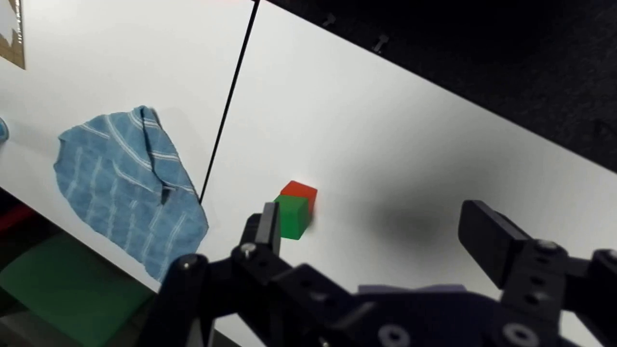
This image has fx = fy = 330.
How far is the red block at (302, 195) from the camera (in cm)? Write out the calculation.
Actual size ≈ 5.5 cm
Opposite edges: (287, 184), (314, 203)
Size in pixels = √((314 − 287)² + (203 − 184)²) = 33 px
Distance = focal length × actual size / size in pixels = 330 × 5.5 / 33 = 55.0 cm
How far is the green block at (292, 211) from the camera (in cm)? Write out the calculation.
Actual size ≈ 6.5 cm
Opposite edges: (291, 196), (294, 239)
Size in pixels = √((294 − 291)² + (239 − 196)²) = 43 px
Distance = focal length × actual size / size in pixels = 330 × 6.5 / 43 = 49.9 cm
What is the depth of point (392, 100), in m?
0.471
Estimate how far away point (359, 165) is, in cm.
52.4
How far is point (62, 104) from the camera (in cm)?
71.5
